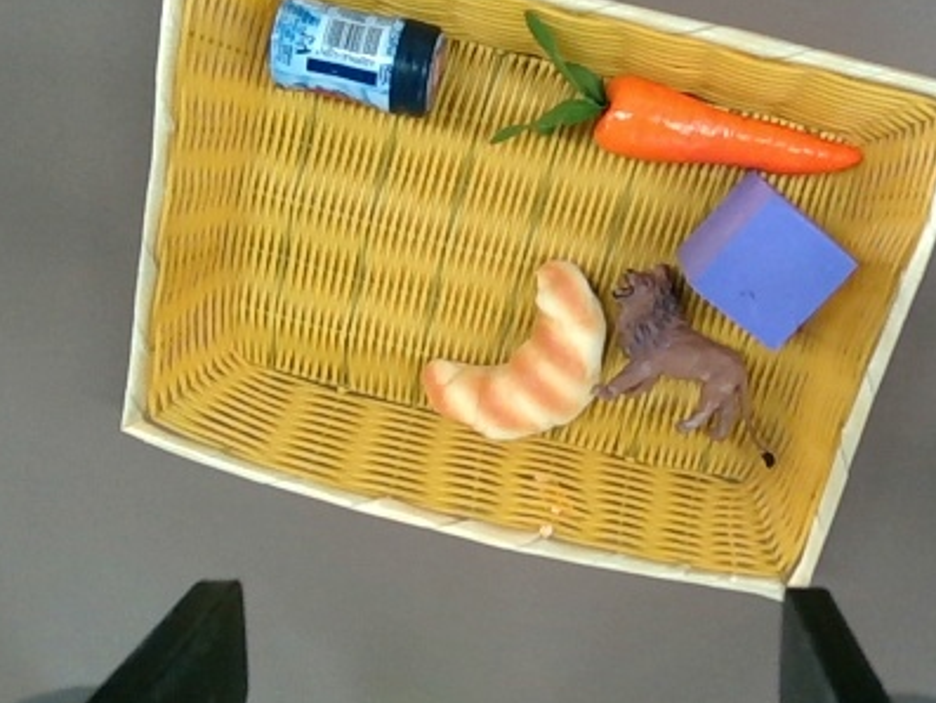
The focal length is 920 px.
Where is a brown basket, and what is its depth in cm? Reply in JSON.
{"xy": [333, 246], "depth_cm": 52.1}
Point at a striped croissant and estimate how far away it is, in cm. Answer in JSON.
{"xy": [526, 395], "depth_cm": 50.5}
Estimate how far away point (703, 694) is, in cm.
60.6
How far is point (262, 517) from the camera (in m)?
0.579
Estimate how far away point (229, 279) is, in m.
0.525
